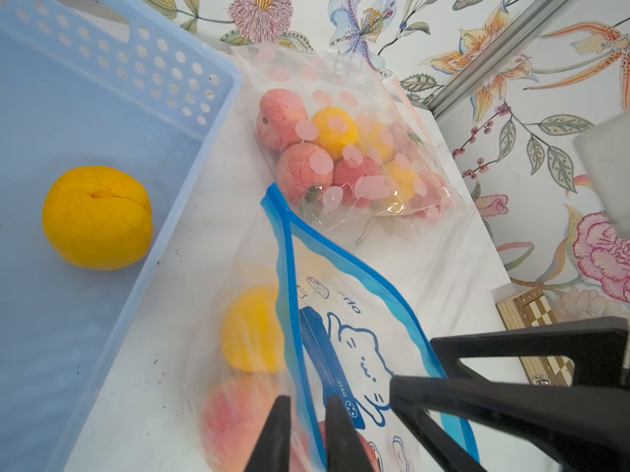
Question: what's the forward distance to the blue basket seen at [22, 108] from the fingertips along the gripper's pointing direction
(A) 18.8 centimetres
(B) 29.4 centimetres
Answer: A

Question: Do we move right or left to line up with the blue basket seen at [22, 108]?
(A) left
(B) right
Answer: A

